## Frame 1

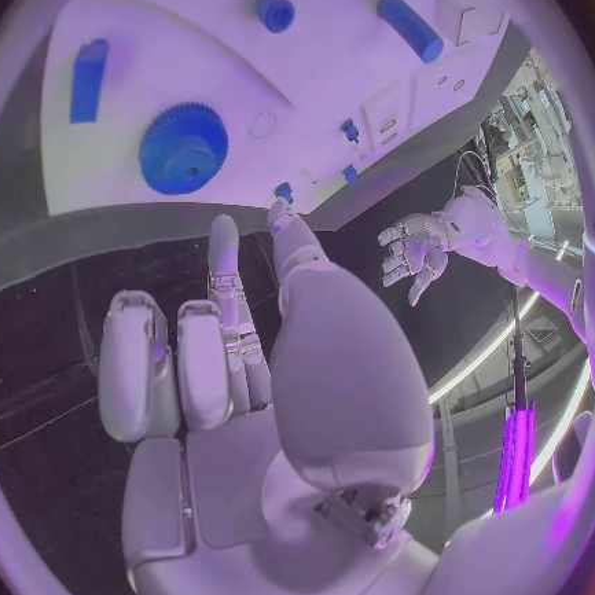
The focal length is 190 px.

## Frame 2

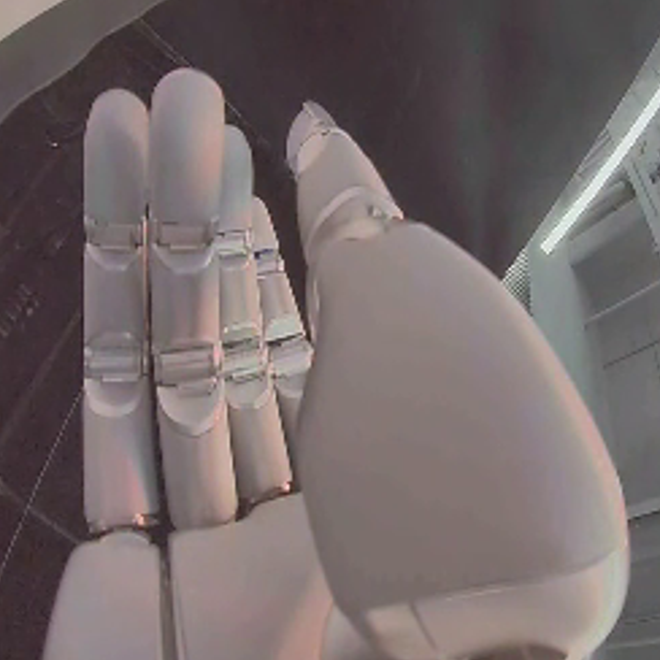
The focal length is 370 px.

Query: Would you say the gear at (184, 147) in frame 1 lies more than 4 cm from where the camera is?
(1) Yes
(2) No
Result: 1
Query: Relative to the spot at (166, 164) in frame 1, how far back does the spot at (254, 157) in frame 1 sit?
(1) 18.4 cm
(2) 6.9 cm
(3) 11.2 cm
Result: 2
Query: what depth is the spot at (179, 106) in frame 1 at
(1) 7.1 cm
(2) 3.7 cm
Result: 1
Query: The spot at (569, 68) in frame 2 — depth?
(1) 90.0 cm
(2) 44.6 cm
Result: 1
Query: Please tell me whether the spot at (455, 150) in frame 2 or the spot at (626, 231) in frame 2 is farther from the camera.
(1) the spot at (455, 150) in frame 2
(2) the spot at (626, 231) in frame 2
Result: 2
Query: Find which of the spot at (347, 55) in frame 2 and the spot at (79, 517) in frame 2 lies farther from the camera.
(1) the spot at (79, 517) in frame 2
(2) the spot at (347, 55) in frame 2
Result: 2
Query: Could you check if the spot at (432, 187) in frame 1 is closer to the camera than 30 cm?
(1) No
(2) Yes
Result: 1
